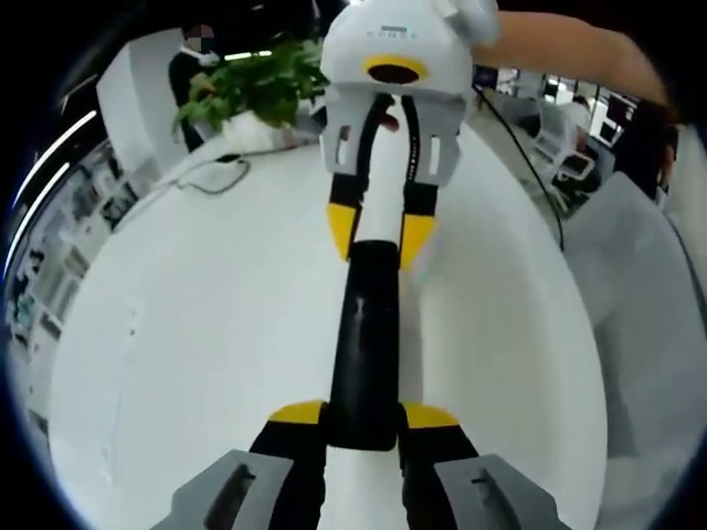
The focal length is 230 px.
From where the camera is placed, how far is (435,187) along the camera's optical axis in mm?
137

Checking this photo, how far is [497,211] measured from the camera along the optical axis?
0.289 metres

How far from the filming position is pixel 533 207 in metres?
0.299

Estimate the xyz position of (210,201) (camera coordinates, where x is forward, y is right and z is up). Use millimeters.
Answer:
(369, -308, 167)

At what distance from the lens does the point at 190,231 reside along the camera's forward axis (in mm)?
317

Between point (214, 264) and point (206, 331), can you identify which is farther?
point (214, 264)

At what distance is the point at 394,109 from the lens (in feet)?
2.228

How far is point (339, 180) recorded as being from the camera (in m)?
0.141

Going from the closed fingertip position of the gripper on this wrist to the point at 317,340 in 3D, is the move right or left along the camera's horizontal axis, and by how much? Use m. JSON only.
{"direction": "left", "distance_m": 0.038}

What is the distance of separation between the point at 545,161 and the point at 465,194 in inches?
122.24

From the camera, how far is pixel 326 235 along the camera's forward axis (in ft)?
0.894

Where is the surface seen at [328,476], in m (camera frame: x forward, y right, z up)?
(0.128, -0.027, -0.140)

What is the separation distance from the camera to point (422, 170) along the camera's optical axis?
13.3 centimetres

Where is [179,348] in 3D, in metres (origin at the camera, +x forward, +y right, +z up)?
(0.192, -0.206, -0.070)

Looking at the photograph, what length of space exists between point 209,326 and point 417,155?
249mm

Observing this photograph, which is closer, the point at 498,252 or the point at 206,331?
the point at 206,331

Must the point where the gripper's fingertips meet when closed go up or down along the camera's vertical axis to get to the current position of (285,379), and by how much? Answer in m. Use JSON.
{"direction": "down", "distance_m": 0.027}

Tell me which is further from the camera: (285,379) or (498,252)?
(498,252)

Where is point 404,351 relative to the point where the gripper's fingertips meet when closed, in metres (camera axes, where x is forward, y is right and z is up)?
(0.061, 0.035, -0.004)

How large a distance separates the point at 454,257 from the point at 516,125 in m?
4.546

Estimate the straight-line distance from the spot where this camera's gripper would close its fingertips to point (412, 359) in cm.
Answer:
7.1

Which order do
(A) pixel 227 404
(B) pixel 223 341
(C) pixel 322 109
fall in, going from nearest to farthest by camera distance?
(A) pixel 227 404, (B) pixel 223 341, (C) pixel 322 109

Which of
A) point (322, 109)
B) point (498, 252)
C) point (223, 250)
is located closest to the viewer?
point (498, 252)

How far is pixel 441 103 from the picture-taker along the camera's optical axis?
10.4cm

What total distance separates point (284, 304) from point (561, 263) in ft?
1.125

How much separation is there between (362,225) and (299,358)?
0.563 feet

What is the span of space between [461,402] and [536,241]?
0.785ft
